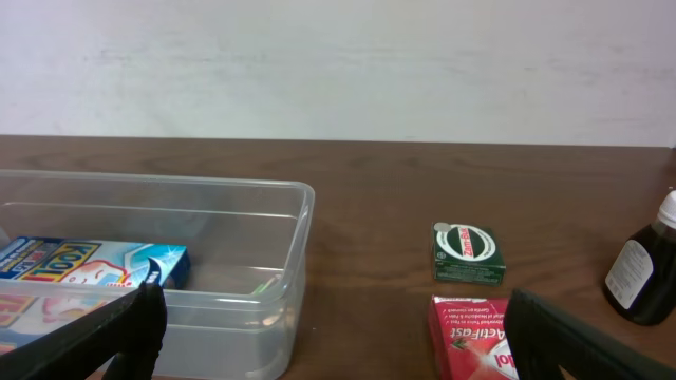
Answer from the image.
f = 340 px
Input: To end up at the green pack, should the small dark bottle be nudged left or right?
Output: left
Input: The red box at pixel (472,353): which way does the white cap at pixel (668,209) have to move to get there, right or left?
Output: left
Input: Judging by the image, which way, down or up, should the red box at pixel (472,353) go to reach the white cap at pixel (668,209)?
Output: up
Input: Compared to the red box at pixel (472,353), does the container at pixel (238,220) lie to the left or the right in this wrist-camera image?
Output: left
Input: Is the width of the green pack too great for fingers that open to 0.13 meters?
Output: no
